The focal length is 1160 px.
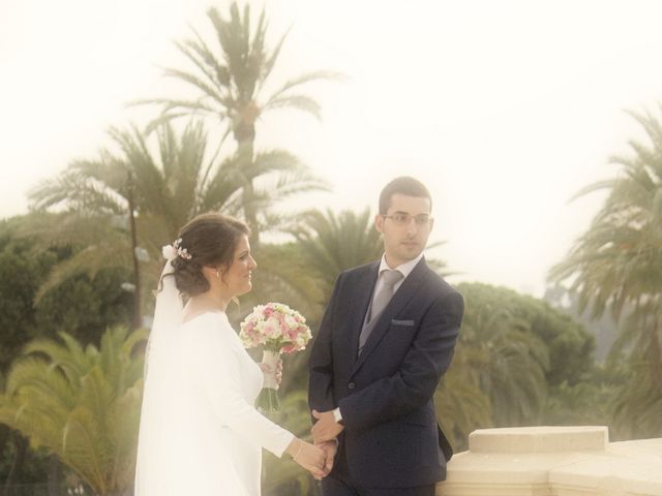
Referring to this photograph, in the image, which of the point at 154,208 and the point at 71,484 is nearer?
the point at 154,208

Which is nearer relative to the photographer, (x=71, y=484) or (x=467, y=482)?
(x=467, y=482)

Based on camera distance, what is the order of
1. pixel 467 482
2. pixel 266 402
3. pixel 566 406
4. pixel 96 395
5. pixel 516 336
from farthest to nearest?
pixel 566 406 > pixel 516 336 > pixel 96 395 > pixel 266 402 > pixel 467 482

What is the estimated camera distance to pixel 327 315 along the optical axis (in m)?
4.68

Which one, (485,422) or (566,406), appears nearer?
(485,422)

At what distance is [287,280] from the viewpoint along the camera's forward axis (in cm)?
2172

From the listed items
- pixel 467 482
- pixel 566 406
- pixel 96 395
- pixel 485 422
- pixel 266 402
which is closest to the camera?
pixel 467 482

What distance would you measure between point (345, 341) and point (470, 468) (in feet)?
2.26

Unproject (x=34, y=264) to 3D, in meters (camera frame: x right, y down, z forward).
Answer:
(-9.62, 0.52, 37.69)

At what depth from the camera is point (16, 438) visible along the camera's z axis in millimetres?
32438

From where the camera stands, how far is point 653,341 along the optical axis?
2772 centimetres

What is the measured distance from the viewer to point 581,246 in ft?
91.0

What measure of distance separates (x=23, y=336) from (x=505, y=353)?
15.2 meters

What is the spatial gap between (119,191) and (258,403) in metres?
17.6

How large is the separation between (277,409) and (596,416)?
34.8 metres

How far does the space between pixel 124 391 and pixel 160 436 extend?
14.7 meters

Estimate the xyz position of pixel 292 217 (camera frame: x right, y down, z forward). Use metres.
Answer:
(-0.79, -0.62, 23.66)

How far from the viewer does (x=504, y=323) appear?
3497 cm

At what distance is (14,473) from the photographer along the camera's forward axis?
32.0m

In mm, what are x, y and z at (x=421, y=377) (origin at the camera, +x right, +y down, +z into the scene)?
(333, 478, 4270)

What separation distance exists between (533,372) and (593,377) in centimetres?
1609

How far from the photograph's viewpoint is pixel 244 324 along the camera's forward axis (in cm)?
517

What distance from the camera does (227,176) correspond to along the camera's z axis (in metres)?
22.3
